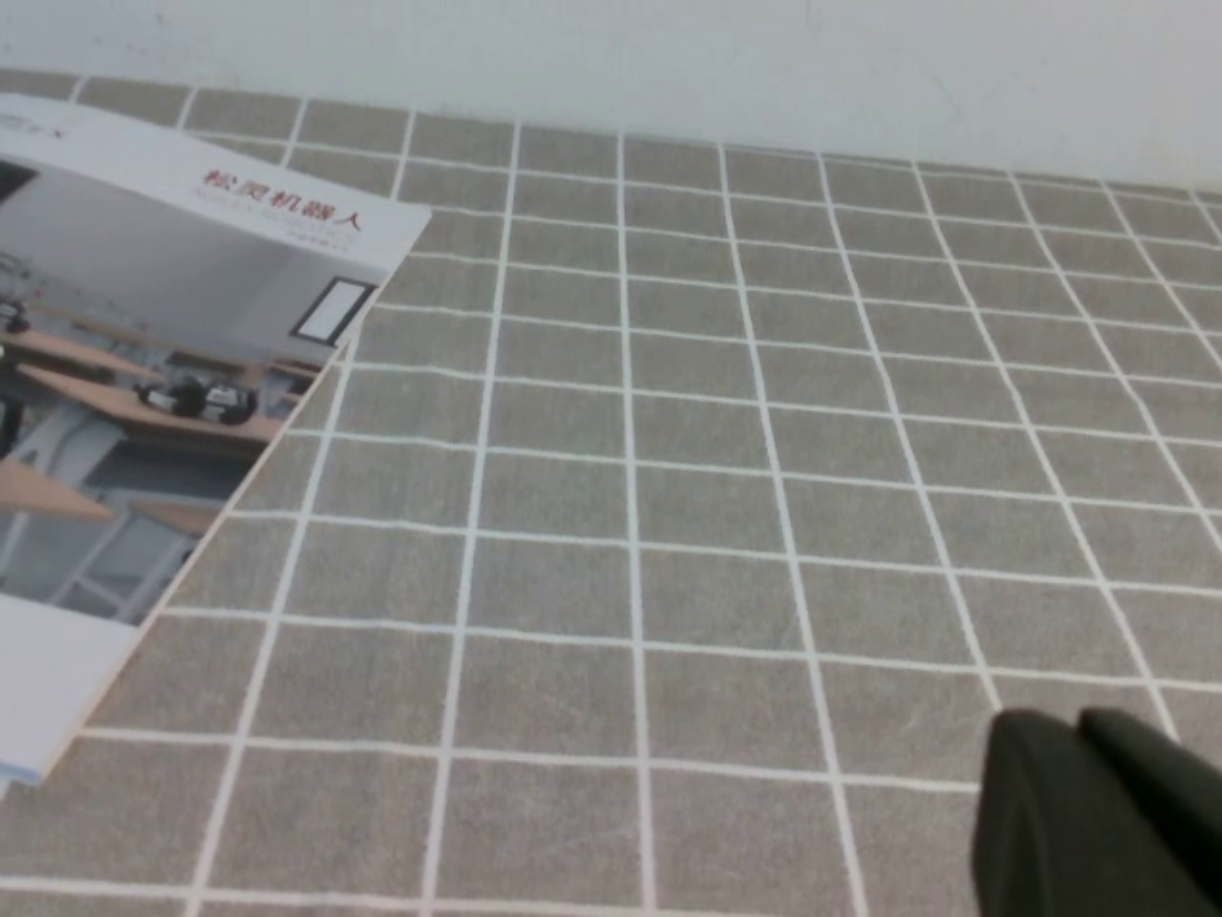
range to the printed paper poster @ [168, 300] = 41 cm
